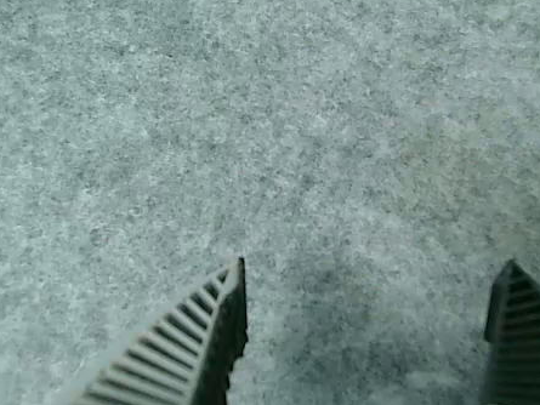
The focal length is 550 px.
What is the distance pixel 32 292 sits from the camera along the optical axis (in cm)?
13.9

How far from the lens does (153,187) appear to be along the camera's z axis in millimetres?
147

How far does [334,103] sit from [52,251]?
0.08m

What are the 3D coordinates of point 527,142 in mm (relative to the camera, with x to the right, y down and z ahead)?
(71, -17, 151)

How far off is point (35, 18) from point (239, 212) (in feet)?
0.27

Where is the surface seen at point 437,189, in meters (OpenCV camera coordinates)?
(0.045, -0.003, 0.147)

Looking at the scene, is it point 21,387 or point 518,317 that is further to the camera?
point 21,387

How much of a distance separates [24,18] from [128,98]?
0.04 metres

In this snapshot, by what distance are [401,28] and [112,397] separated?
12.6 cm

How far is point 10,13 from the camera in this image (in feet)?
0.53

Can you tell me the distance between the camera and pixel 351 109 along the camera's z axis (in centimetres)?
15.3

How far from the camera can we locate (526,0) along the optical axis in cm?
16.2

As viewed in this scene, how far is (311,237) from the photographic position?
143mm

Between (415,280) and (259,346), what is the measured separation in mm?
42

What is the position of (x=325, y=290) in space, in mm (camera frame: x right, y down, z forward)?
(14, 22, 140)

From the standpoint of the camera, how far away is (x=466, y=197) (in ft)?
0.48

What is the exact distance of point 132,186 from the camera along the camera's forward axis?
0.15m

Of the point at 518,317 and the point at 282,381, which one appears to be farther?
the point at 282,381

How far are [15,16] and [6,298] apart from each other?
80mm

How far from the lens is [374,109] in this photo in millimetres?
153
